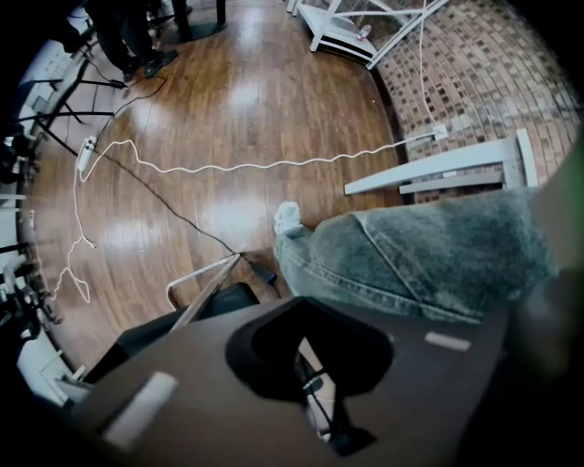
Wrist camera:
How far from the wooden floor seen at column 229, row 138 is the point at column 306, row 202? Roughly is fine.
=> 510 mm
The point at column 366, row 205 — depth? Roughly is fine.
=> 806 mm
Which of the wooden floor seen at column 229, row 138 and the point at column 370, row 167 is the camera farther from?
=> the point at column 370, row 167
Of the point at column 344, row 202 and the point at column 189, row 167, which is a longer way from the camera?
=> the point at column 344, row 202
Can you tell me whether the point at column 323, row 112 or the point at column 383, row 144 is closer to the camera?
=> the point at column 323, row 112
How far is the point at column 306, row 202 from where the picture was taken? Roughly is fine.
=> 699 mm
